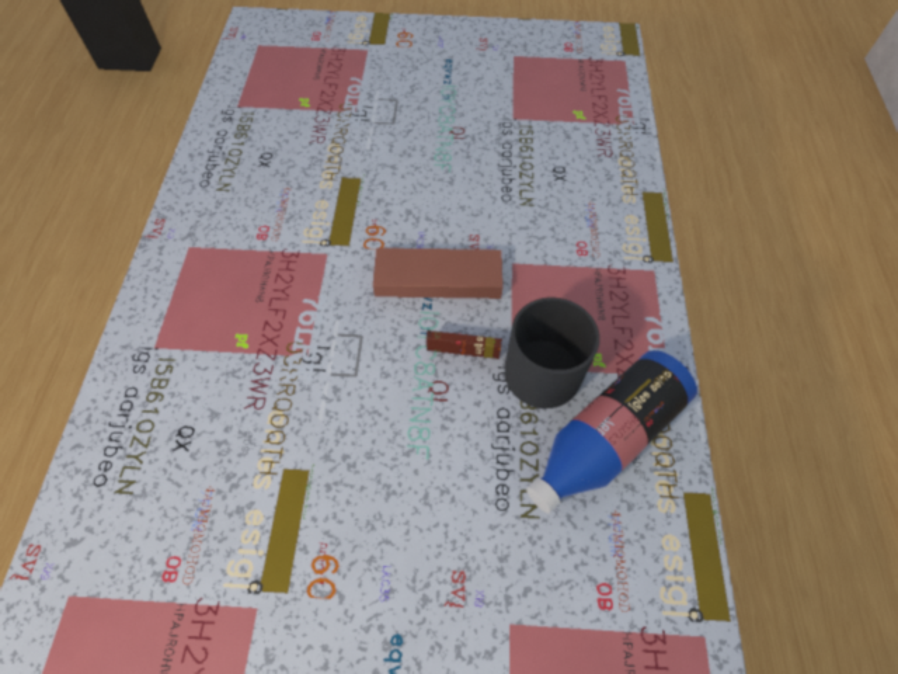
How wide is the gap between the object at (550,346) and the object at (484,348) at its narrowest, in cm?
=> ~0.7cm
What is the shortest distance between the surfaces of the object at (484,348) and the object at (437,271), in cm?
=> ~6.0cm
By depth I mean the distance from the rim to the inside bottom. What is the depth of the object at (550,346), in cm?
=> ~8.2cm
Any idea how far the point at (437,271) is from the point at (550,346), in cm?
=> ~15.5cm
